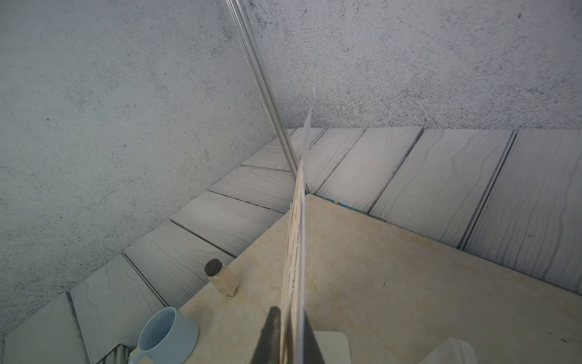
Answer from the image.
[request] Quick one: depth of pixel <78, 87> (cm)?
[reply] About 41.7 cm from the camera.
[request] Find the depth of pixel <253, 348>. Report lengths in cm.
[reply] 42.1 cm.
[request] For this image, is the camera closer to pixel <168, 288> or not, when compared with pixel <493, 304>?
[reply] nope
